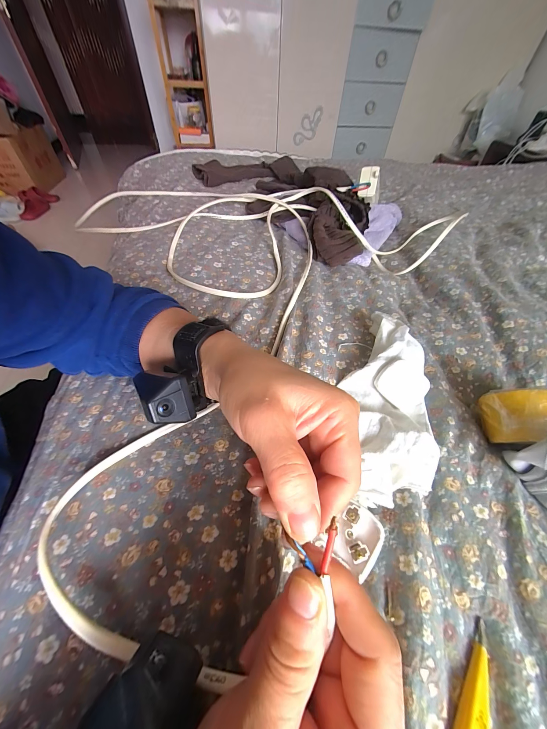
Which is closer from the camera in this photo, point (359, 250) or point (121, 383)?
point (121, 383)

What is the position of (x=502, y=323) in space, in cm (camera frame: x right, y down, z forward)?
(31.2, -5.7, 34.7)

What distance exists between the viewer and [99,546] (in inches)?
7.20

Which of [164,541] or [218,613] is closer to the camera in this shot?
[218,613]

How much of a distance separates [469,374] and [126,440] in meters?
0.394

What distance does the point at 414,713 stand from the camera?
14.4cm

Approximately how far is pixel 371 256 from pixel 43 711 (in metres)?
0.627

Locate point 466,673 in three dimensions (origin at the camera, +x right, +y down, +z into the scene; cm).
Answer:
(12.2, 19.5, 16.0)

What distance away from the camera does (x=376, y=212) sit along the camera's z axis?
1.832ft

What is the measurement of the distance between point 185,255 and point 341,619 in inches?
18.75

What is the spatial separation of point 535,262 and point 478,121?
2105mm

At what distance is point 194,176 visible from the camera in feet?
2.212

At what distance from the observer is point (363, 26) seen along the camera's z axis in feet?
4.661

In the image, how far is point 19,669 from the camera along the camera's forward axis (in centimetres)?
15.4

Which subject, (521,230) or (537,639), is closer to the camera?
(537,639)

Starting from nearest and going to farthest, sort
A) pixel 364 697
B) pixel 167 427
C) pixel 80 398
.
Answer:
pixel 364 697, pixel 167 427, pixel 80 398

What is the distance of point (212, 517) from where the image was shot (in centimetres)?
19.2

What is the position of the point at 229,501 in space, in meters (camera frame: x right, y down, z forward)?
(-0.035, 0.108, 0.200)

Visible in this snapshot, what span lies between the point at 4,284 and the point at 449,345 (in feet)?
1.489

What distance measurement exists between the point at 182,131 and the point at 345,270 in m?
2.473

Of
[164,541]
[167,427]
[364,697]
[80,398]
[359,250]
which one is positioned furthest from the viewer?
[359,250]

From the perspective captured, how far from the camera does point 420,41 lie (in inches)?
56.33

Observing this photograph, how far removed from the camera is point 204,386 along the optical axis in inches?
8.18
